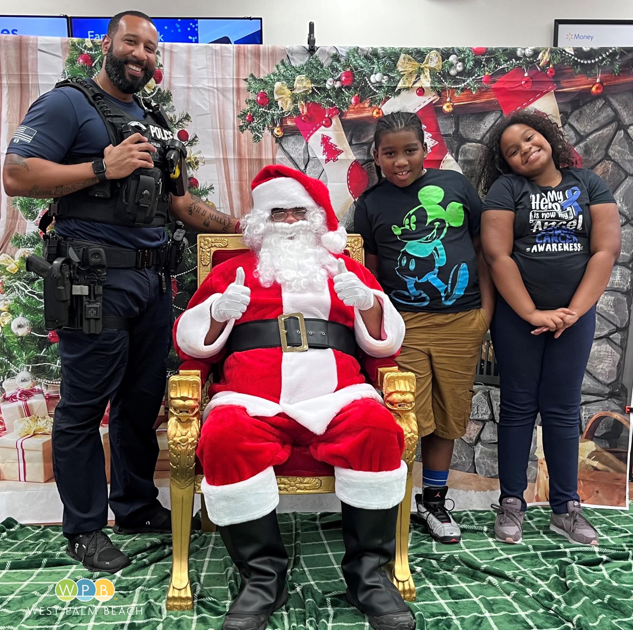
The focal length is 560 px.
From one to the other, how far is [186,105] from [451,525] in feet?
7.73

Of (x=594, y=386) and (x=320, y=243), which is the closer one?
(x=320, y=243)

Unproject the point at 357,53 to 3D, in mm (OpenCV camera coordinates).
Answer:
(202, -1279, 2730)

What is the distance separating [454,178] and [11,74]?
7.04 ft

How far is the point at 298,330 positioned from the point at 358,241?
0.64 meters

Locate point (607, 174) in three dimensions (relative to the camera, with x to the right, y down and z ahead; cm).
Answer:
(148, -71, 283)

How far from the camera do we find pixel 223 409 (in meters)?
1.97

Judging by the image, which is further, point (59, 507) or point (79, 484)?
point (59, 507)

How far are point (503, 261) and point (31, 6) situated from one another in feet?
13.3

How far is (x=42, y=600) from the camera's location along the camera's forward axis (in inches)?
79.2

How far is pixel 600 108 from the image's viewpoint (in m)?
2.77

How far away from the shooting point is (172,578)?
2.03m

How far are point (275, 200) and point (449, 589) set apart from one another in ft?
5.42

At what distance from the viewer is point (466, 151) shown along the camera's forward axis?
282 centimetres

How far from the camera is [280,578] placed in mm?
1935

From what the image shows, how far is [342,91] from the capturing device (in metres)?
2.77

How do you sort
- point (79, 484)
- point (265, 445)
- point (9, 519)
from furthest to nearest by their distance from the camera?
1. point (9, 519)
2. point (79, 484)
3. point (265, 445)

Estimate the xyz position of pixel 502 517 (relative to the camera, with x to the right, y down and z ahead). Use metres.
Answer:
(0.86, 0.93, 2.58)

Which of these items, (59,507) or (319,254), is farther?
(59,507)

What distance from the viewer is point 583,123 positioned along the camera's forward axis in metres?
2.79

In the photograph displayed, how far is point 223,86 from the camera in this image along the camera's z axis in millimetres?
2744

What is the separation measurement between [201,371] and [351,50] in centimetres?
171

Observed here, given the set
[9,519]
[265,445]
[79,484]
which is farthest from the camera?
[9,519]
